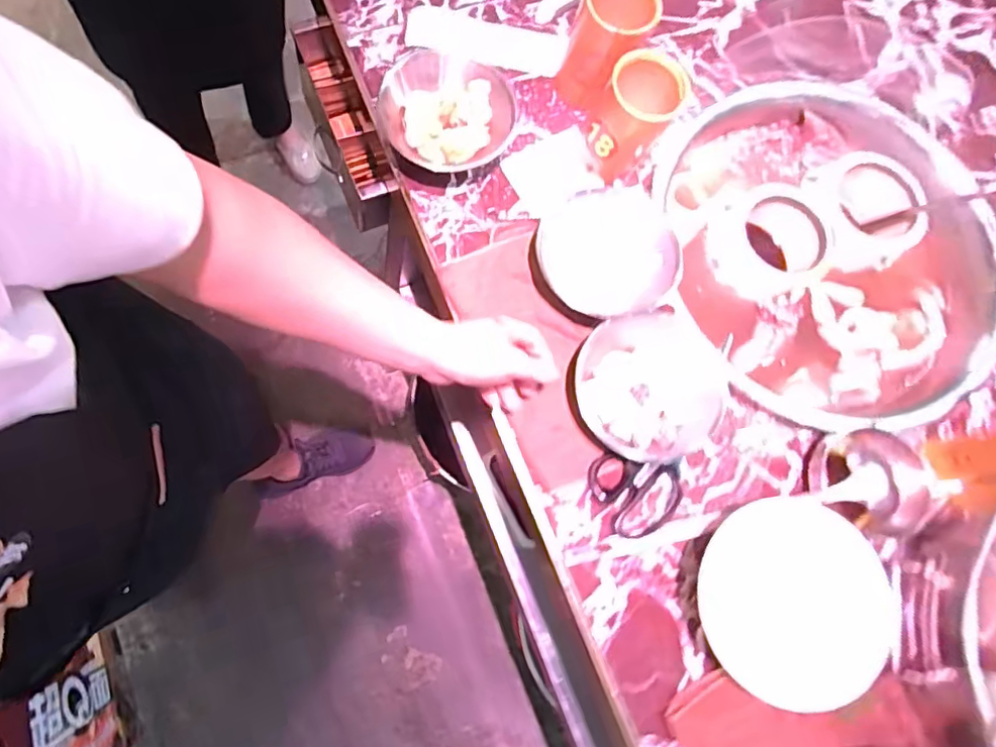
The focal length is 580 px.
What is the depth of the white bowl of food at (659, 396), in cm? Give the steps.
Edge pixels: (570, 384), (729, 384)
Real span ~ 16.6 cm
Span in the image = 729 - 570 = 159 px
Distance from the camera = focal length * real span / span in the image = 580 * 16.6 / 159 = 60.6 cm
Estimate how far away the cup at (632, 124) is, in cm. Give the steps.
Edge pixels: (683, 69), (596, 170)
Real span ~ 14.7 cm
Span in the image = sqrt((683 - 596)**2 + (170 - 69)**2) = 133 px
Distance from the camera = focal length * real span / span in the image = 580 * 14.7 / 133 = 64.1 cm
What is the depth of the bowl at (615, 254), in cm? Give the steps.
Edge pixels: (532, 254), (680, 254)
Real span ~ 16.1 cm
Span in the image = 680 - 532 = 148 px
Distance from the camera = focal length * real span / span in the image = 580 * 16.1 / 148 = 63.1 cm
